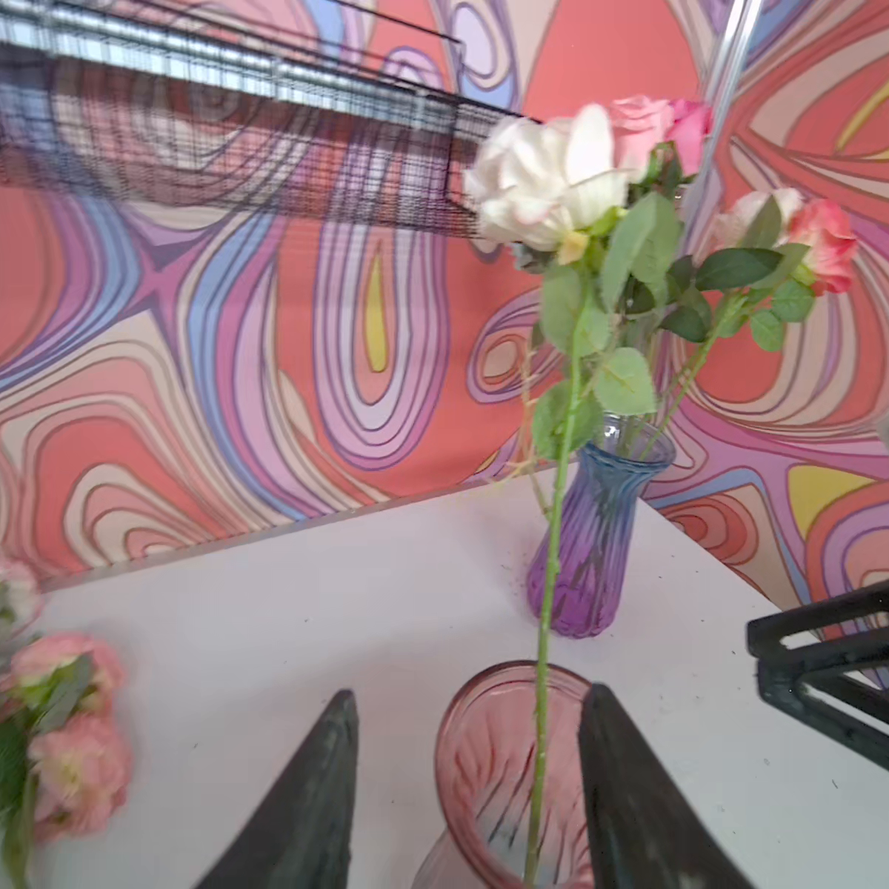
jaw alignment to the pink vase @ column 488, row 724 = 1.3 cm right / 13.8 cm down
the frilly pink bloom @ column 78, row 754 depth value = 33.3 cm
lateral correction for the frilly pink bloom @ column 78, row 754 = left
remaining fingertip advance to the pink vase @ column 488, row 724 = 9.6 cm
